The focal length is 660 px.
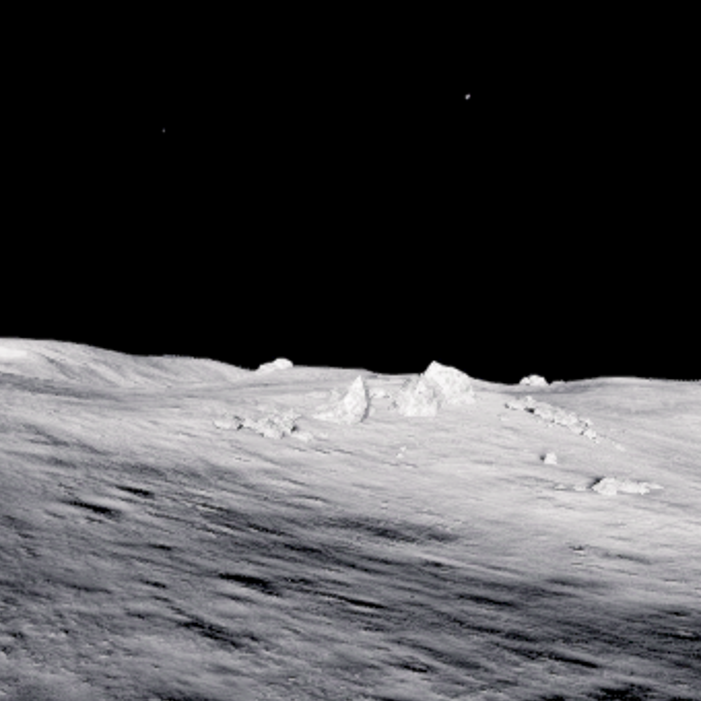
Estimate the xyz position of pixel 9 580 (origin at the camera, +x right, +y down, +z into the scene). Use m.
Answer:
(-4.90, 3.24, 10.85)

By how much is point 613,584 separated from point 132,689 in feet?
45.8

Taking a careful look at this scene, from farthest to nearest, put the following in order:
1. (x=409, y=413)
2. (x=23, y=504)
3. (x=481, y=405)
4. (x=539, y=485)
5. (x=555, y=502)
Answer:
(x=481, y=405)
(x=409, y=413)
(x=539, y=485)
(x=555, y=502)
(x=23, y=504)

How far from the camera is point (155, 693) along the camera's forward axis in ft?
26.4

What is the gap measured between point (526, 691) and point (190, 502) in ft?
39.9

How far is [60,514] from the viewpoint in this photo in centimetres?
1559

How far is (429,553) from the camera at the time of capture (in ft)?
62.5

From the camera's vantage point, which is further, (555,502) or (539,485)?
(539,485)

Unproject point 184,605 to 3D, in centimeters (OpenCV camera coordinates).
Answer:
(-245, 378, 1117)

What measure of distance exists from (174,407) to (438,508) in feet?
52.5

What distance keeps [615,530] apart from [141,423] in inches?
784

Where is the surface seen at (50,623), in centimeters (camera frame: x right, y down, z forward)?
(-374, 336, 948)

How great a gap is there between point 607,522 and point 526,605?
1206 cm

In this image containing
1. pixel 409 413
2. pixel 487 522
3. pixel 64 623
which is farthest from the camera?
pixel 409 413

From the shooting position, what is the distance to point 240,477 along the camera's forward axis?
81.8 feet

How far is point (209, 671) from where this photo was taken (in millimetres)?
8848

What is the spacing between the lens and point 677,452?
4055 centimetres

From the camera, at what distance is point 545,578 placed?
18.0 metres

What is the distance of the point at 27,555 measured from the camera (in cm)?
1225

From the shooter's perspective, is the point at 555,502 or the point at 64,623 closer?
the point at 64,623

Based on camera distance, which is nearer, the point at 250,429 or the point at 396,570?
the point at 396,570

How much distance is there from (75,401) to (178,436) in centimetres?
806

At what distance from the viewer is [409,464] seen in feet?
102
